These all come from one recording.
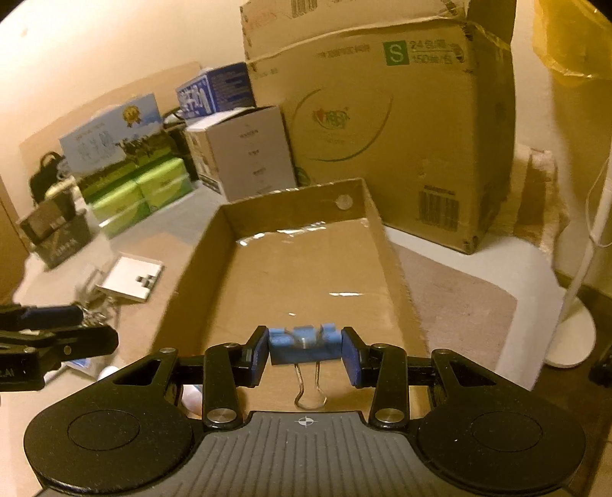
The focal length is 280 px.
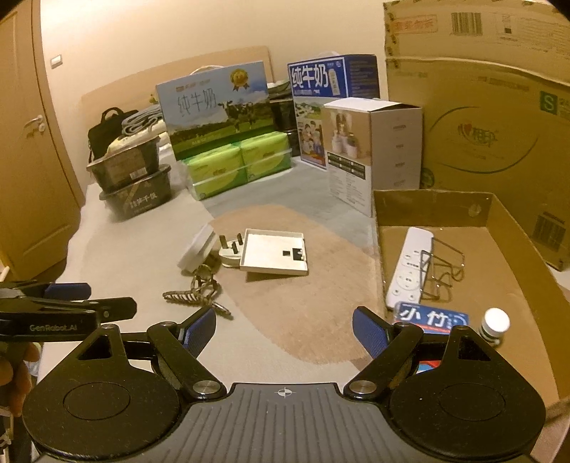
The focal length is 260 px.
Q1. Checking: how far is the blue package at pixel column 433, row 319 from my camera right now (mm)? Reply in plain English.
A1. 216 mm or so.

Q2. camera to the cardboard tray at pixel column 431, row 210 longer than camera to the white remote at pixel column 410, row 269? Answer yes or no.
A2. Yes

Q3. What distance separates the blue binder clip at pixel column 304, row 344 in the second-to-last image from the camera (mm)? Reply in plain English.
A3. Maybe 123 mm.

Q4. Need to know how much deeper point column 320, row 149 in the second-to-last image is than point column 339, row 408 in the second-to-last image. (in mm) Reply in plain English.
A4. 202 mm.

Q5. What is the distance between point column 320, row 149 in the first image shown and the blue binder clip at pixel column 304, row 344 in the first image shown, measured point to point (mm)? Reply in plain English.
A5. About 355 mm.

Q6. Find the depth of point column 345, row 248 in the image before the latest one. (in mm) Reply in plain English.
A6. 367 mm from the camera.

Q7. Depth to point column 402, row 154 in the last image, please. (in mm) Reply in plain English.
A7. Approximately 395 mm.

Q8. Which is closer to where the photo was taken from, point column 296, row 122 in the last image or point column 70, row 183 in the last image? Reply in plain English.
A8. Point column 296, row 122 in the last image sits closer.

